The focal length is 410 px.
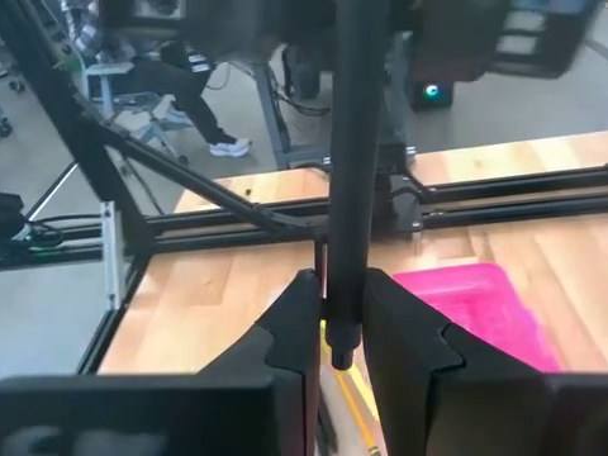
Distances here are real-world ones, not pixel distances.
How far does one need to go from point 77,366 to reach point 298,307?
1.699 ft

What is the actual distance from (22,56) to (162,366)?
0.380 m

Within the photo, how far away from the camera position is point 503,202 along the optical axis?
1.786ft

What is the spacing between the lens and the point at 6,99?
402.5 cm

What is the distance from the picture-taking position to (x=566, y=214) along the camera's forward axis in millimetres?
522

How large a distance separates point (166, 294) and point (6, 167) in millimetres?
3062

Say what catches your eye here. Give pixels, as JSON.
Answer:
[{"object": "black pen", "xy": [351, 152]}]

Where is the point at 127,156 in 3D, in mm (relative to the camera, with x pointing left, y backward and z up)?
(225, -513, 91)

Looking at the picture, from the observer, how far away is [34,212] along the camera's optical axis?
2344 millimetres

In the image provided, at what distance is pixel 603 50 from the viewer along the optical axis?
2.639 meters

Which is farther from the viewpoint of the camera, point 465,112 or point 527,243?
point 465,112

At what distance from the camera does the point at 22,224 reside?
25.76 inches

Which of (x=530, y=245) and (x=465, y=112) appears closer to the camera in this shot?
(x=530, y=245)

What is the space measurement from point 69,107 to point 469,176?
54.9 cm

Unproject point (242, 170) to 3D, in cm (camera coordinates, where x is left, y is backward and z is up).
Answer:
(31.9, -210.9, 29.9)

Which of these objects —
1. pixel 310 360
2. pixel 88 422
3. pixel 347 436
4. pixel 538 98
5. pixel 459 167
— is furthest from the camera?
pixel 538 98

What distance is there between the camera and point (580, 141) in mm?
624

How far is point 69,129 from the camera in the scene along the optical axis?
492 millimetres
